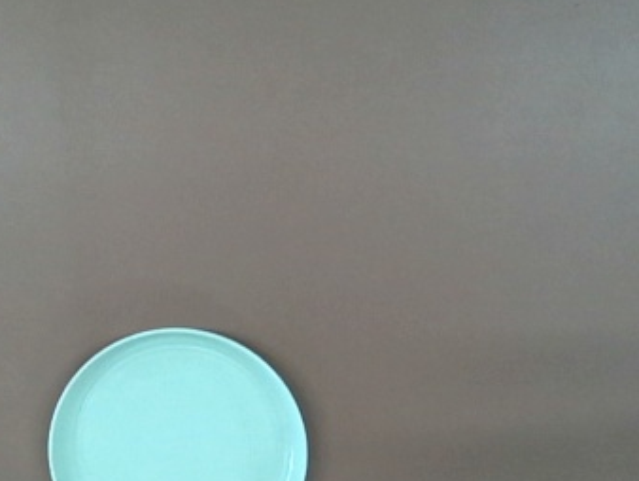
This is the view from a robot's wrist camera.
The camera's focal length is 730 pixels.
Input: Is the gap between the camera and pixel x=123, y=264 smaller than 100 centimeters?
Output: yes
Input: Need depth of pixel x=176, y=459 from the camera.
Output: Close to 56 centimeters.
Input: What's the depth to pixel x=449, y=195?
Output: Depth: 57 centimeters.
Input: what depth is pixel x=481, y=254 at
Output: Its depth is about 57 centimeters.
